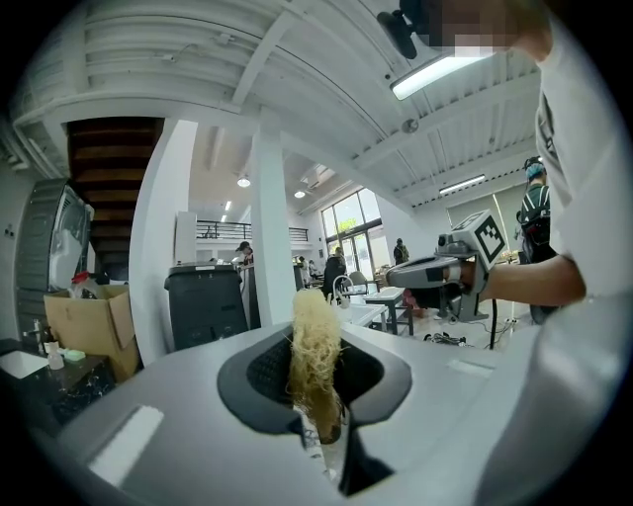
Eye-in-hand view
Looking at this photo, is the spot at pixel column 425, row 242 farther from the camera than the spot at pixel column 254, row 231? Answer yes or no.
yes
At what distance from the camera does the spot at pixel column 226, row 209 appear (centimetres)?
The depth of the spot at pixel column 226, row 209 is 535 cm.
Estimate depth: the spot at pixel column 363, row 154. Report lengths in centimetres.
From the viewpoint of this photo, the spot at pixel column 363, row 154 is 207 cm away.
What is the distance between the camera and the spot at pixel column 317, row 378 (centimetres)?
The z-distance from the camera to the spot at pixel column 317, row 378 is 8 cm.
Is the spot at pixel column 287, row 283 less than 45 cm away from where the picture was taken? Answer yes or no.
no
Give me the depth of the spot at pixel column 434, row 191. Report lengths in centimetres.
The distance between the lens and the spot at pixel column 434, row 191 is 340 cm.
